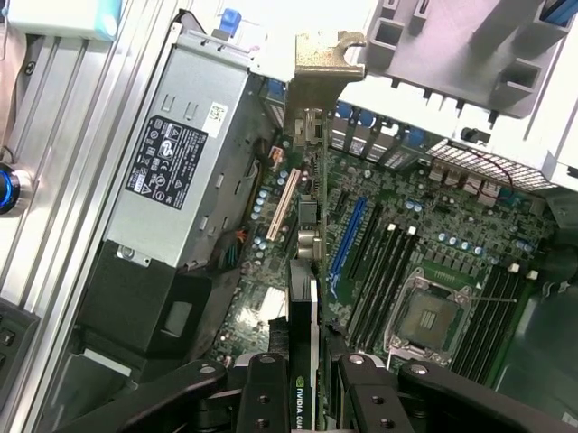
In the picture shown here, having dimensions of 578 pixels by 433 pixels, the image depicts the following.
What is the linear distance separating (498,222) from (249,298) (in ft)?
0.957

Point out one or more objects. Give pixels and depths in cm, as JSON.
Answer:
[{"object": "power supply", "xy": [185, 177], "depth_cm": 27.8}]

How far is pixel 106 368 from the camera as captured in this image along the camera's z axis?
30.6cm

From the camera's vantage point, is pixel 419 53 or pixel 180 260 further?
pixel 419 53

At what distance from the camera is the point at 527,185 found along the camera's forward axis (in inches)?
13.15

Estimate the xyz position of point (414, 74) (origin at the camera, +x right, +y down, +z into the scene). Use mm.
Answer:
(149, -173, 417)

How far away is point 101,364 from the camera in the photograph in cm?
29.9

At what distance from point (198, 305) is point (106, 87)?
1.101ft

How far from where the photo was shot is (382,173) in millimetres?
404

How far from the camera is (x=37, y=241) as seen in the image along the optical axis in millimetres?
471

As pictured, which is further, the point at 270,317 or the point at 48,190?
the point at 48,190

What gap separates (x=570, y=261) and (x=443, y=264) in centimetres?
11.4

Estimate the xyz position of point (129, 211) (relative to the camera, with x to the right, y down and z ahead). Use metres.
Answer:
(-0.126, -0.007, 0.282)

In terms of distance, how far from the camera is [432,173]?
381 mm

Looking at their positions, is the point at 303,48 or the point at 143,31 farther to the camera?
the point at 143,31

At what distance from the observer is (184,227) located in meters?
0.279

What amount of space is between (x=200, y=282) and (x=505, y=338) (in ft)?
1.092

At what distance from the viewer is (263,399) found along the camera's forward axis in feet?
0.276
